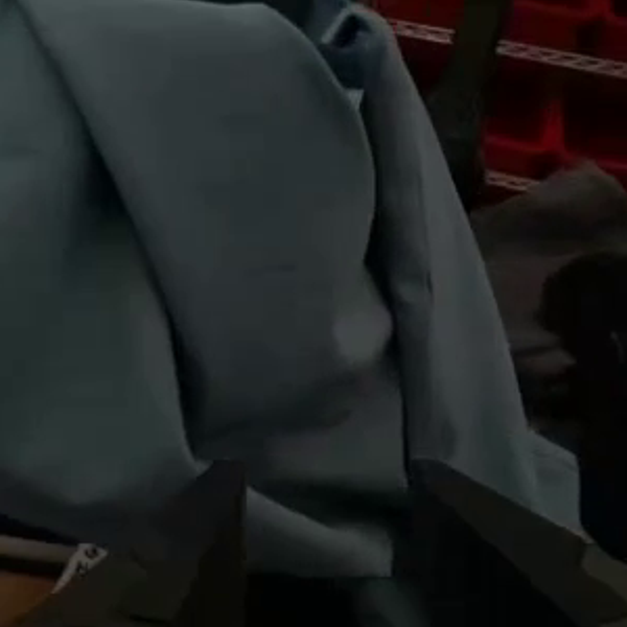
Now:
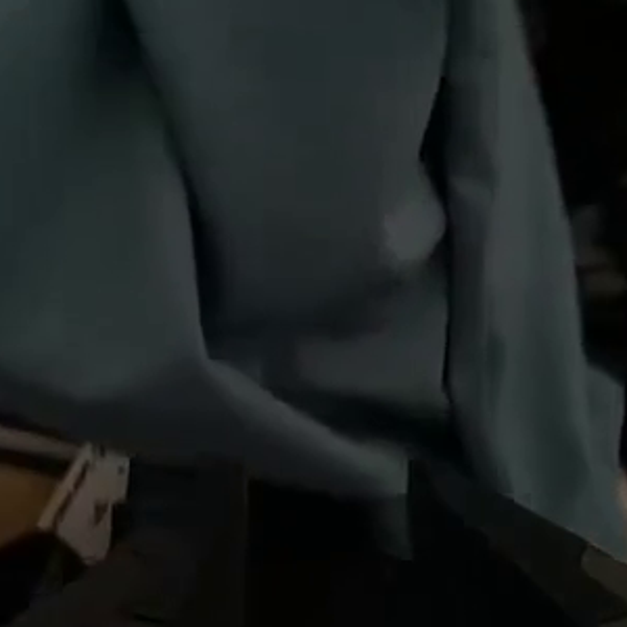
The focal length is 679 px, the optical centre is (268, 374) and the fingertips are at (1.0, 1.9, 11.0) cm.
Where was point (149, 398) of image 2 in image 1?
[139, 495]
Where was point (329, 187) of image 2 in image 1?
[287, 305]
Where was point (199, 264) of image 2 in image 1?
[181, 376]
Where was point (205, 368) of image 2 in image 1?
[191, 467]
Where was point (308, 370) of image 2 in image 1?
[282, 464]
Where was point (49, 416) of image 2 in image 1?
[49, 519]
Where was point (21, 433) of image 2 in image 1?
[20, 542]
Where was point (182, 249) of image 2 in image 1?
[167, 365]
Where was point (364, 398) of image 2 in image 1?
[337, 485]
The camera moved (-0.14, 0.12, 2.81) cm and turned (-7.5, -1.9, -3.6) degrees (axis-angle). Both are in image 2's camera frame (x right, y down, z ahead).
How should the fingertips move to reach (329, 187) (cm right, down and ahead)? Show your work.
Same point in image 1: (287, 305)
Lens distortion: small
Corrected for the turn = (287, 305) rotated by (7.5, 1.9, 3.6) degrees = (317, 215)
Shift in y = 215 - 187 = 28 px
Pixels from centre = 215 - 374 = -159 px
Depth = (focal length · move down - pixels from centre · move ahead) / shift = (679 · 0.12 - (-159) · 2.81) / 28 = (81.48 - (-446.79)) / 28 = 528.27 / 28 = 18.9 cm
Right of the camera = (x - centre x) · depth / focal length = (329 - 268) · 18.9 / 679 = 1.7 cm
Down from the camera = (y - centre y) · depth / focal length = (187 - 374) · 18.9 / 679 = -5.2 cm
From the fingertips = (right, down, depth) - fingertips = (1.7, -5.2, 18.9) - (1.0, 1.9, 11.0) = (0.7, -7.1, 7.9) cm
Would closing now pinch that exact spot? no
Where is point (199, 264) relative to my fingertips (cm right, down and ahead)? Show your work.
Same point in image 1: (181, 376)
Lens distortion: small
Corrected for the turn = (181, 376) rotated by (7.5, 1.9, 3.6) degrees = (206, 282)
Shift in y = 282 - 264 = 18 px
Pixels from centre = 282 - 374 = -92 px
Depth = (focal length · move down - pixels from centre · move ahead) / shift = (679 · 0.12 - (-92) · 2.81) / 18 = (81.48 - (-258.52)) / 18 = 340 / 18 = 18.9 cm
Right of the camera = (x - centre x) · depth / focal length = (199 - 268) · 18.9 / 679 = -1.9 cm
Down from the camera = (y - centre y) · depth / focal length = (264 - 374) · 18.9 / 679 = -3.1 cm
From the fingertips = (right, down, depth) - fingertips = (-1.9, -3.1, 18.9) - (1.0, 1.9, 11.0) = (-2.9, -5.0, 7.9) cm
Would closing now pinch that exact spot? no
